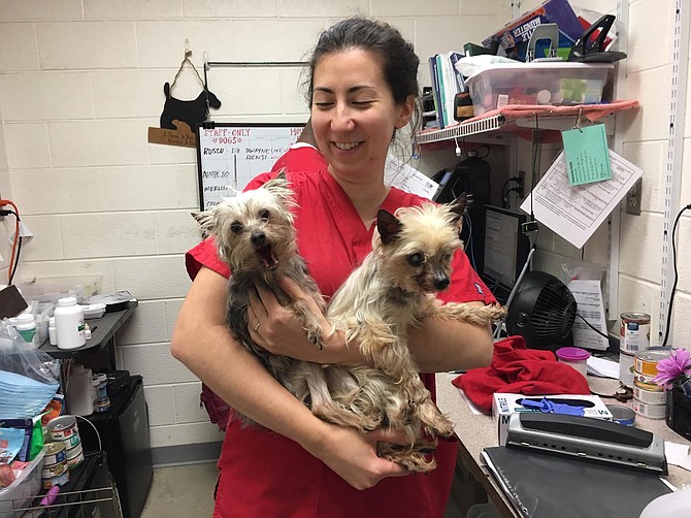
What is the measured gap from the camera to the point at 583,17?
219cm

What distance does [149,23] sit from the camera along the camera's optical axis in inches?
115

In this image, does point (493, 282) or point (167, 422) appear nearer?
point (493, 282)

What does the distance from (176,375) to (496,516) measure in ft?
6.64

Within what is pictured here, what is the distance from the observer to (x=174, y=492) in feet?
10.2

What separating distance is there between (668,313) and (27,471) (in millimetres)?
2286

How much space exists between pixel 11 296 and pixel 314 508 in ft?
6.72

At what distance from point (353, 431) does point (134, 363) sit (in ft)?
8.31

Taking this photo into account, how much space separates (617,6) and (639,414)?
155 cm

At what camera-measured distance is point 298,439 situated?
1047 mm

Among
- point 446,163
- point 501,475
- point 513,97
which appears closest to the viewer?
point 501,475

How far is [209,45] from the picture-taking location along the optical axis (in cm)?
299

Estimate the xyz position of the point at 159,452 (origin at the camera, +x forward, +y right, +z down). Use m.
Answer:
(3.33, -1.19, 1.24)

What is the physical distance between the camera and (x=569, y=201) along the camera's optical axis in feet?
6.93

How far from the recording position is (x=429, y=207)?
1245 millimetres

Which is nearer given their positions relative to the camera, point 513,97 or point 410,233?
point 410,233

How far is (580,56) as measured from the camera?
2.02m

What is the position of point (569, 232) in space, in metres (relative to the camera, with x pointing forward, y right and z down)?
(2.10, 0.91, -0.11)

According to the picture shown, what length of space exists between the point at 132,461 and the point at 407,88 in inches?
101

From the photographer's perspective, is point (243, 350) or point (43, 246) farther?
point (43, 246)

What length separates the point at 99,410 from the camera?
8.87 feet

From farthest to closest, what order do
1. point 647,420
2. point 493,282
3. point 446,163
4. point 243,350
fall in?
point 446,163 → point 493,282 → point 647,420 → point 243,350

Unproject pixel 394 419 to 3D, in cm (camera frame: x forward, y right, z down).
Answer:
(112, 11, 35)
